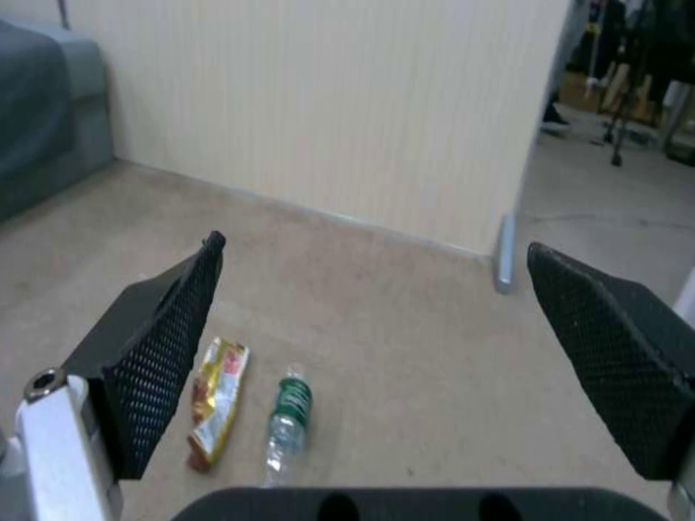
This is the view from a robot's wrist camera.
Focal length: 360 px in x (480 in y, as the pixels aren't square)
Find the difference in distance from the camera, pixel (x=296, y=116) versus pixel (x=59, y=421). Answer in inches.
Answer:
About 38.3 inches further away.
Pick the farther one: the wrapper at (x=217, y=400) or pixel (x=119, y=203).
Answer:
Pixel (x=119, y=203) is farther.
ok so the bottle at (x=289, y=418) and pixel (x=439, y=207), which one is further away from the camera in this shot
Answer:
The farther one is pixel (x=439, y=207).
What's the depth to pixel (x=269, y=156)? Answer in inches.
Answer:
Roughly 43.1 inches from the viewpoint.
